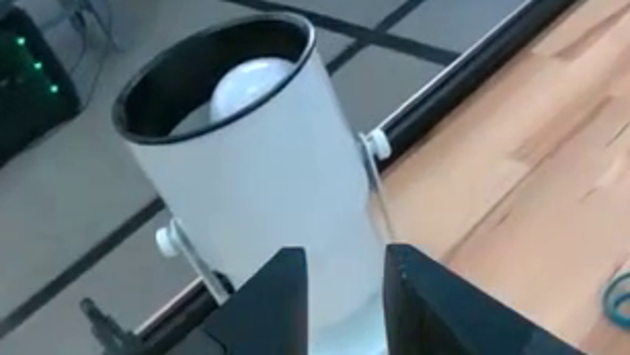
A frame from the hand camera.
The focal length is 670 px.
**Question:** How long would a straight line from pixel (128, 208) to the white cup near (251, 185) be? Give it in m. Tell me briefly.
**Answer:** That's roughly 1.95 meters.

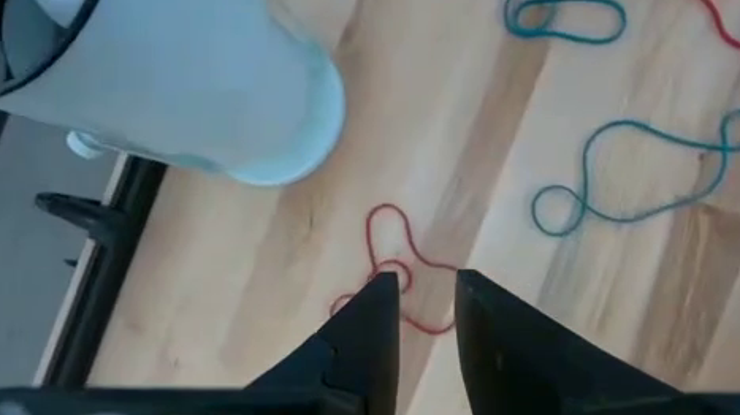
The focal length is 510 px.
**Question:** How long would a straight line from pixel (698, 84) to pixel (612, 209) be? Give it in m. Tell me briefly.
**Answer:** That's roughly 0.08 meters.

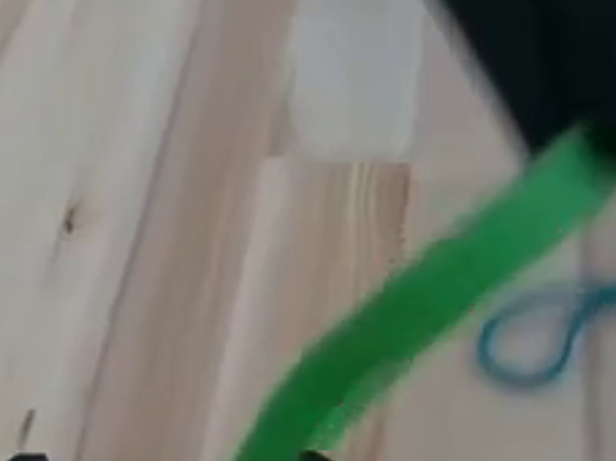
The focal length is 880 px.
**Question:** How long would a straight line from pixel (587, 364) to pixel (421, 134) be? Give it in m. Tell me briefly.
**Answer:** That's roughly 0.09 meters.

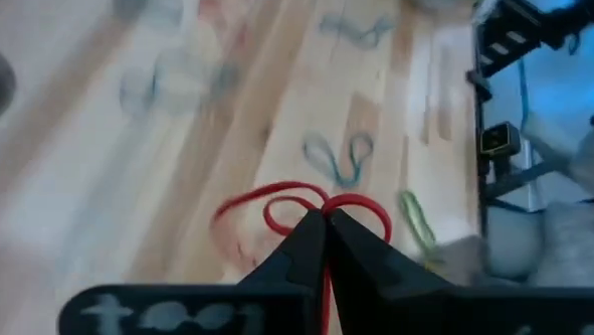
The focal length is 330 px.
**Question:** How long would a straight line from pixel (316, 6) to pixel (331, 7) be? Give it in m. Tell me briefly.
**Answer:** That's roughly 0.03 meters.

